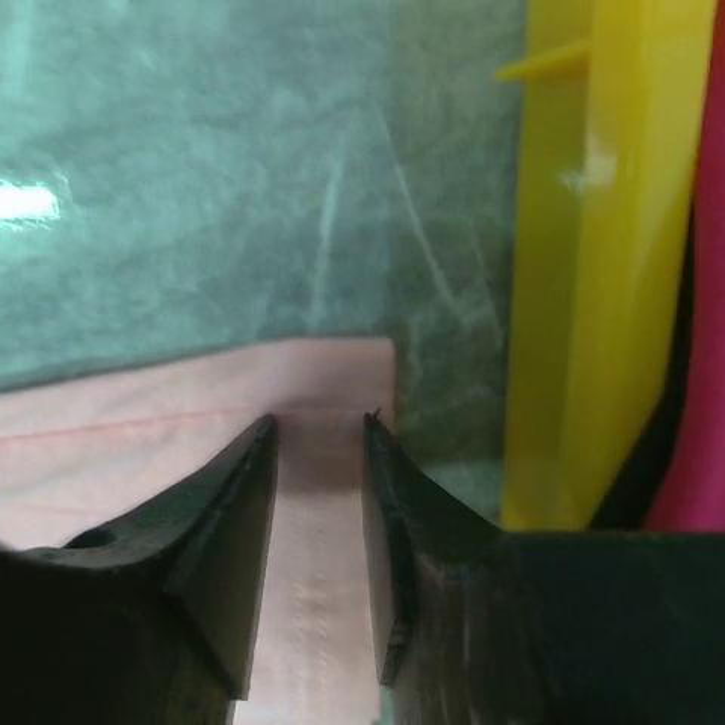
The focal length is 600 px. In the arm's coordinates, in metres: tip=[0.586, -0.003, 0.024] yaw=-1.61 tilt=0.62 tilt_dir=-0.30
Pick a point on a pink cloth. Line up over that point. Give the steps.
Pink cloth: at (29, 467)
Spot straight below the gripper: (314, 424)
Offset right in the image ≈ -0.071 m
Offset up in the image ≈ -0.006 m
Image right, in the arm's axes = (cos(yaw), sin(yaw)) = (cos(-1.61), sin(-1.61)) = (-0.039, -0.999)
Image up, in the arm's axes = (-sin(yaw), cos(yaw)) = (0.999, -0.039)
Move = offset right × image right + offset up × image up = -0.071 × (-0.039, -0.999) + (-0.006) × (0.999, -0.039) = (-0.003, 0.071) m
Goal = tip + move = (0.586, -0.003) + (-0.003, 0.071) = (0.583, 0.068) m
Length of the move = √((-0.003)² + 0.071²) = 0.071 m
Lined up already (within 0.02 m)? 0.071 ≥ 0.02, so no
